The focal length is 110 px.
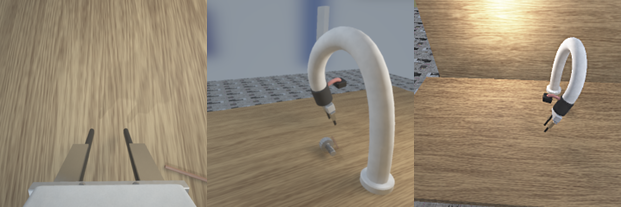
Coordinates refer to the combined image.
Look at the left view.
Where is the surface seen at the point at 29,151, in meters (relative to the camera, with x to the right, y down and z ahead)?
(-0.129, 0.084, 0.202)

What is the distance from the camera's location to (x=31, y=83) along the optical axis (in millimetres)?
233

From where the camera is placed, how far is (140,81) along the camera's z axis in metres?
0.190

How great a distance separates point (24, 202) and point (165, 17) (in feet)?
1.340

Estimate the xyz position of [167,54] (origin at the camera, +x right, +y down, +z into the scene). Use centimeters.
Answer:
(11.4, -8.7, 19.1)

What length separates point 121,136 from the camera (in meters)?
0.177

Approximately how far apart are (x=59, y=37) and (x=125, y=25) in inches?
5.57

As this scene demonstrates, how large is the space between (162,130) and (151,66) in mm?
111

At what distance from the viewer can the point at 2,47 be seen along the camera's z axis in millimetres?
272

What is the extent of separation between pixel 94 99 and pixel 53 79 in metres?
0.096

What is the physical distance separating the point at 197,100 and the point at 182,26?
0.461 feet

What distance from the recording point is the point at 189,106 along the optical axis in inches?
6.56

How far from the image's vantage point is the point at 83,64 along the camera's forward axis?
8.67 inches

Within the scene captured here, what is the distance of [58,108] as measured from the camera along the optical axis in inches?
8.23

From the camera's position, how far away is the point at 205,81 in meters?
0.169

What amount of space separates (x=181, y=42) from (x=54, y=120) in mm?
267

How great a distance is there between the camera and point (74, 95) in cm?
20.9

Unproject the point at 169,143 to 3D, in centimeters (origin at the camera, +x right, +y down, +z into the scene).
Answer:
(9.9, 6.0, 16.1)
